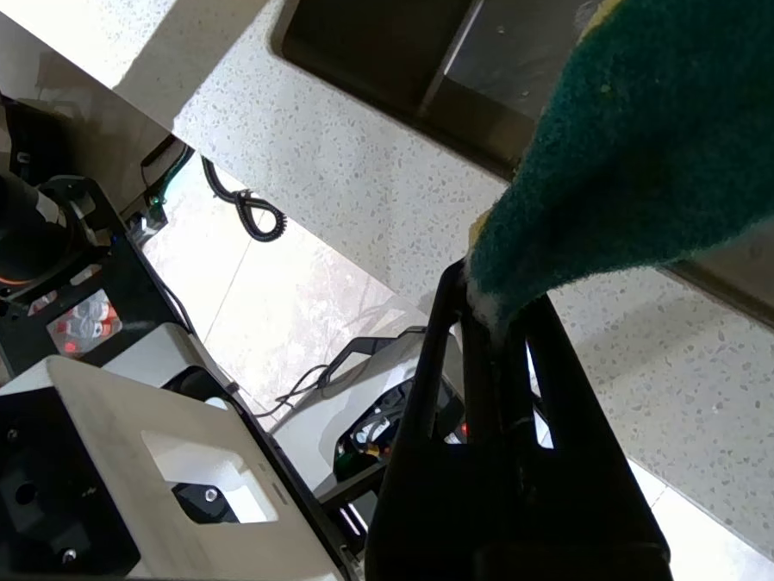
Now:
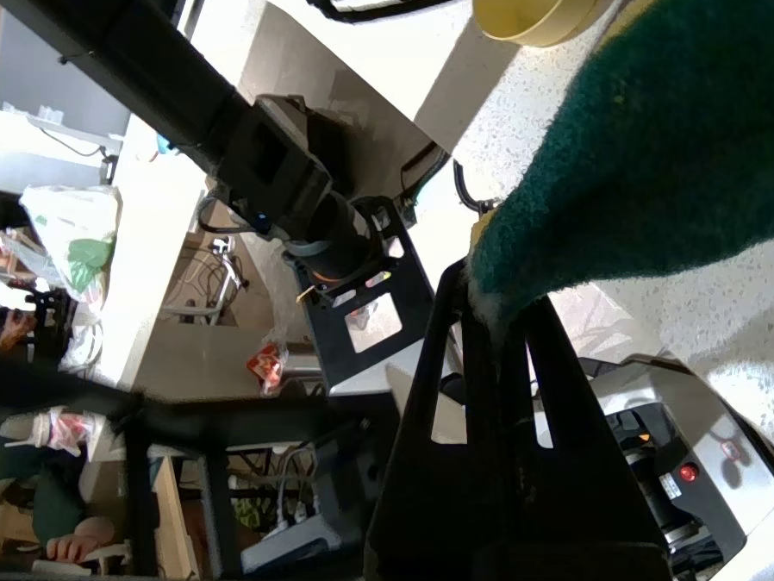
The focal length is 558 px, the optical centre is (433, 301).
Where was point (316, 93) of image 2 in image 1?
[17, 80]
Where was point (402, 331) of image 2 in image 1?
[124, 330]
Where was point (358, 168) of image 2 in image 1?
[88, 165]
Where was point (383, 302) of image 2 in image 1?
[97, 301]
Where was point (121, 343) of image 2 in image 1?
out of view
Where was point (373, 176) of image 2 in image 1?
[108, 174]
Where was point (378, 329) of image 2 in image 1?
[93, 333]
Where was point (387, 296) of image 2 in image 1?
[100, 292]
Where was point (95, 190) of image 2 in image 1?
out of view
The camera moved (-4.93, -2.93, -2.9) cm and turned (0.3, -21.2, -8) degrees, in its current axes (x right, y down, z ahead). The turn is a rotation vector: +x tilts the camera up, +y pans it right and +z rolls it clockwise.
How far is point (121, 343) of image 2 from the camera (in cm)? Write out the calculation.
In image 1: out of view, so can't triangulate
Estimated depth ≈ 146.4 cm
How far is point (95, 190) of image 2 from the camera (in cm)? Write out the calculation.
In image 1: out of view, so can't triangulate
Estimated depth ≈ 160.9 cm
